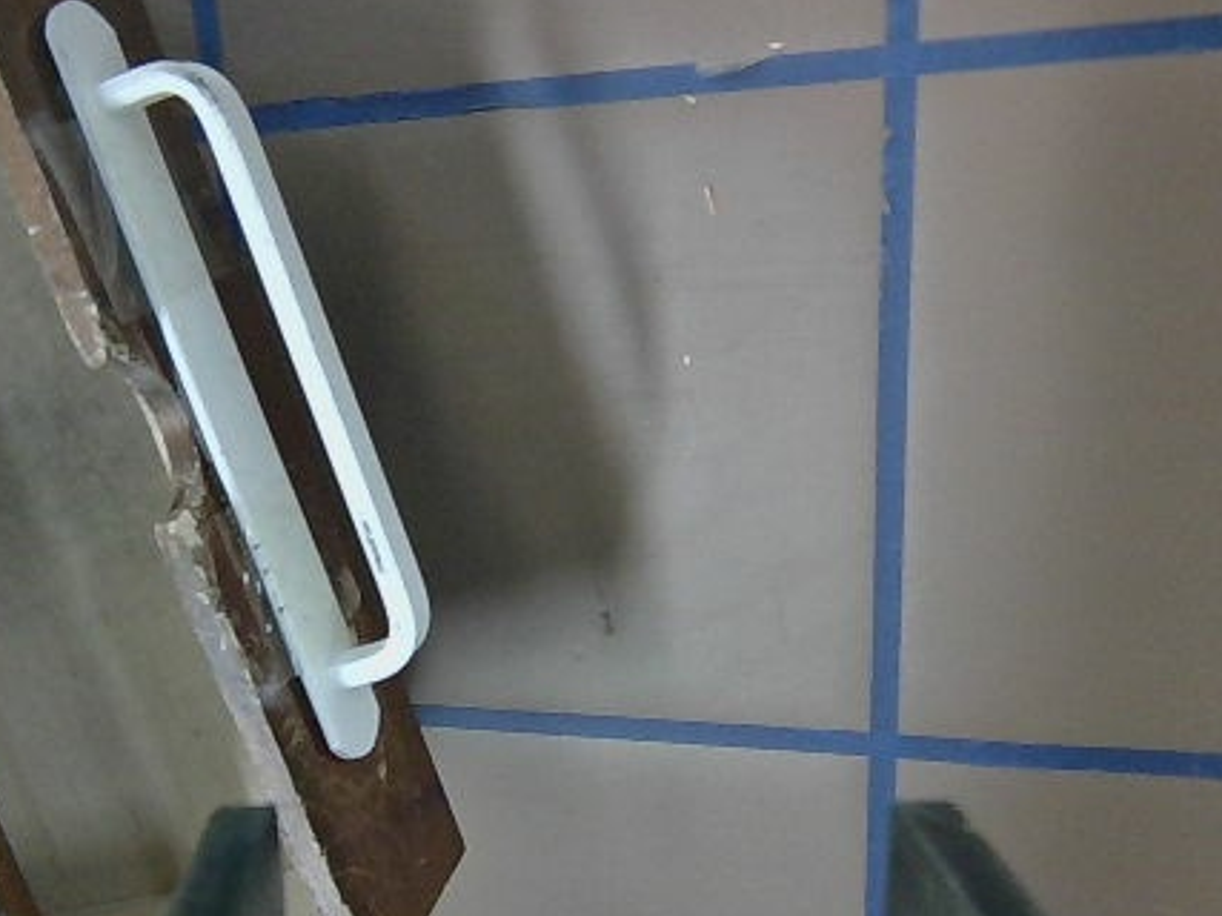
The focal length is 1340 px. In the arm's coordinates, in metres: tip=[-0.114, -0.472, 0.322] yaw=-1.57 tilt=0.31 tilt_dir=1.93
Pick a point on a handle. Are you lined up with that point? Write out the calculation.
Handle: pixel (107, 90)
Going straight down, the gripper lands at: (817, 360)
Error right in the picture ~ -0.156 m
Error up in the picture ~ 0.089 m
Picture right, in the arm's axes = (cos(yaw), sin(yaw)) = (cos(-1.57), sin(-1.57)) = (0.001, -1.000)
Picture up, in the arm's axes = (-sin(yaw), cos(yaw)) = (1.000, 0.001)
Move = error right * picture right + error up * picture up = -0.156 * (0.001, -1.000) + 0.089 * (1.000, 0.001) = (0.089, 0.156) m
New position = tip + move = (-0.114, -0.472) + (0.089, 0.156) = (-0.025, -0.316) m
Length of the move = sqrt(0.089**2 + 0.156**2) = 0.180 m
Lined up (within 0.02 m)? 0.180 >= 0.02, so no
